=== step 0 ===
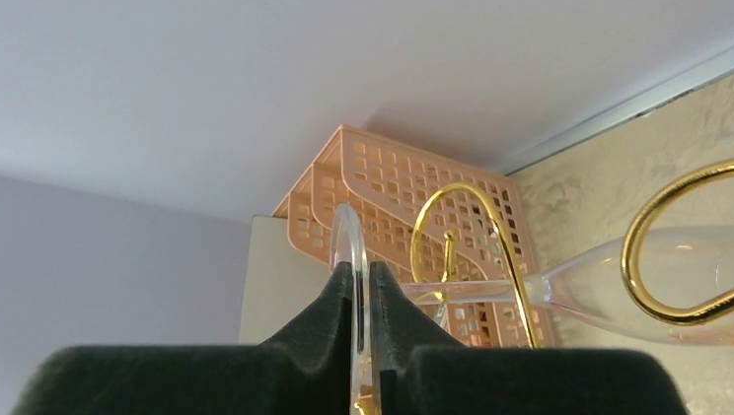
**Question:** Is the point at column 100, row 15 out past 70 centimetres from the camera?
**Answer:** nope

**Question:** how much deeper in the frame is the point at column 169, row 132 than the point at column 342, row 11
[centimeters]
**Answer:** 20.5

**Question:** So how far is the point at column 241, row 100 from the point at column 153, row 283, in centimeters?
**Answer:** 50.7

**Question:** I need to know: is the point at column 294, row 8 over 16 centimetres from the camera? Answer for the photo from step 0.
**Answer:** yep

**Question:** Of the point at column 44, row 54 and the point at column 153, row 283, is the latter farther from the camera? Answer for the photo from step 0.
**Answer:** yep

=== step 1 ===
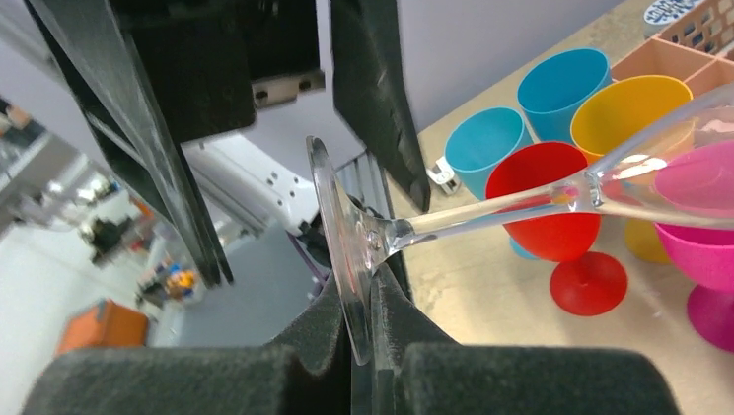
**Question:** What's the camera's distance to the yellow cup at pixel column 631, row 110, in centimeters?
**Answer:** 36.1

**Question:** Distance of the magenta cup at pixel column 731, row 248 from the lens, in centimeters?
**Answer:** 23.3

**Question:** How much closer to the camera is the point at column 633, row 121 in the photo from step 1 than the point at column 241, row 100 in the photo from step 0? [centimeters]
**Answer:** 12.8

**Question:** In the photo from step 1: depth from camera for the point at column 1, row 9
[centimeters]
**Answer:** 61.2

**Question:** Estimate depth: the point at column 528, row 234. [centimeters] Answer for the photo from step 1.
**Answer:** 34.2

